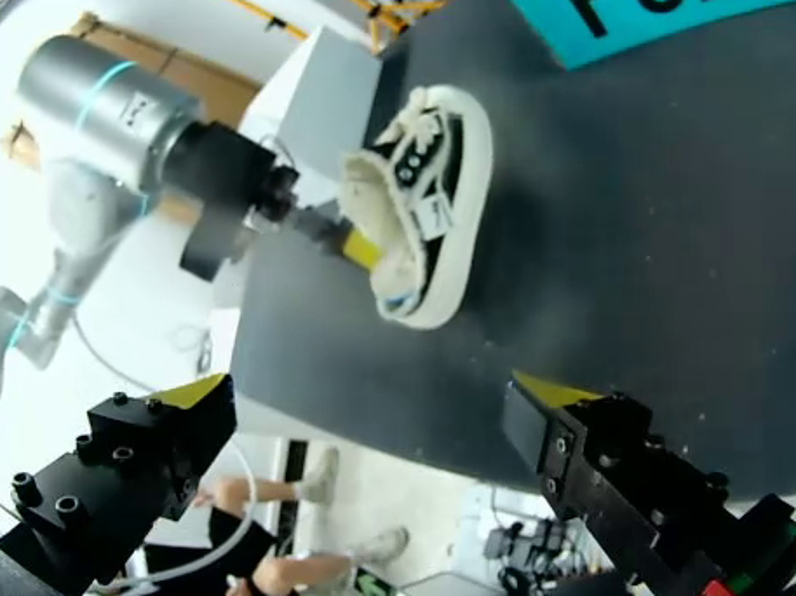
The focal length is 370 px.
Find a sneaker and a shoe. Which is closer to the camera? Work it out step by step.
Sneaker: pixel (415, 187), depth ≈ 31.3 cm
Shoe: pixel (389, 544), depth ≈ 104.0 cm
Compare the depths: 31.3 < 104.0
Closer: sneaker
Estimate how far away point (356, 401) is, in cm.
39.0
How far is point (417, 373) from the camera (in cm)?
33.4
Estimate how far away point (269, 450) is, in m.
1.618
